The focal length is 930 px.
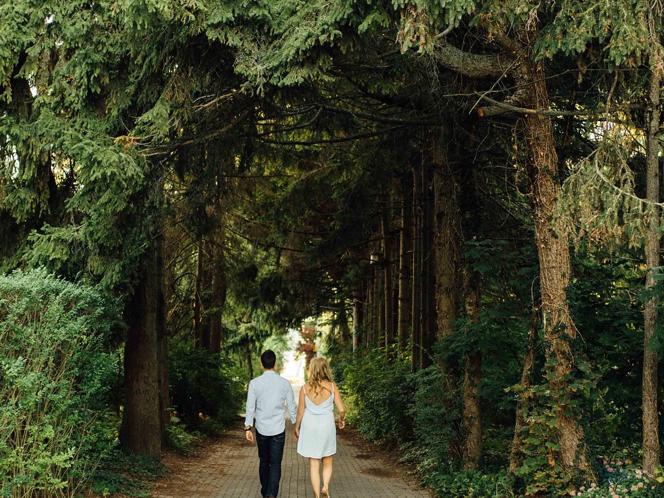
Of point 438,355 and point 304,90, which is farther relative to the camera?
point 438,355

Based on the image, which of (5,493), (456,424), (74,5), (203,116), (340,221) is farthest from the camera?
(340,221)

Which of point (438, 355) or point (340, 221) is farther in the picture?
point (340, 221)

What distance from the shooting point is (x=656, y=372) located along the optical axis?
10.2m

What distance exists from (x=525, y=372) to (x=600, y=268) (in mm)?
1559

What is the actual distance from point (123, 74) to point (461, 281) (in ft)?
21.9

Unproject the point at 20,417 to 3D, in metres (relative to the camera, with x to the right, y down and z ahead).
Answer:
(-3.13, 1.69, 9.13)

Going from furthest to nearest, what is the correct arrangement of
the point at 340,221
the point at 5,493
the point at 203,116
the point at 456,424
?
the point at 340,221
the point at 456,424
the point at 203,116
the point at 5,493

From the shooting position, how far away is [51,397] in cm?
945

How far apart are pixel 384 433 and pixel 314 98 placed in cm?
1092

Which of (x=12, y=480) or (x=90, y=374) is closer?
(x=12, y=480)

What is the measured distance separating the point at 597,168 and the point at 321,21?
10.5 ft

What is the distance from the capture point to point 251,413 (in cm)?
1169

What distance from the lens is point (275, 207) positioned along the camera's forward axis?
22245 millimetres

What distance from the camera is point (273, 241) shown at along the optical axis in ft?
80.9

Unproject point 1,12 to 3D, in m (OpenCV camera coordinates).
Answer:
(-4.15, -2.97, 11.72)

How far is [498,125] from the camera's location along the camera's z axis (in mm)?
12852

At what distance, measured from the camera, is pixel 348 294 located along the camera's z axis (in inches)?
1233

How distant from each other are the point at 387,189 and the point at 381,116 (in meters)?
7.39

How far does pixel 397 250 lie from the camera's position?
25776 mm

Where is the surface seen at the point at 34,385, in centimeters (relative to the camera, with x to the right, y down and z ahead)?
(-295, 135, 903)

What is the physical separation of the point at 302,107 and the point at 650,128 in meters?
4.75

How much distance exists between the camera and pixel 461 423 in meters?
14.0
